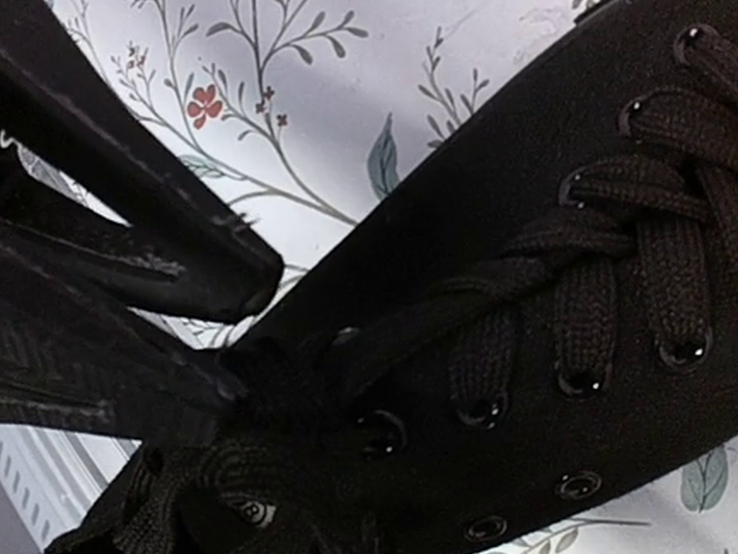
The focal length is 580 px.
Tell which is farther away: the black shoe @ [619, 271] or the point at [196, 5].
Answer:
point at [196, 5]
Tell which is farther away: the point at [399, 48] or the point at [522, 444].
Answer:
point at [399, 48]
Tell which is farther away: the point at [486, 72] or the point at [125, 409].
Answer:
point at [486, 72]
Tell me the distance from the camera to the point at [697, 150]. (Unit: inches) Leave out the unit.
Answer:
3.0
Tell me the distance from the camera to the point at [304, 389]. (Unit: inches) Leave out the unit.
Answer:
3.0
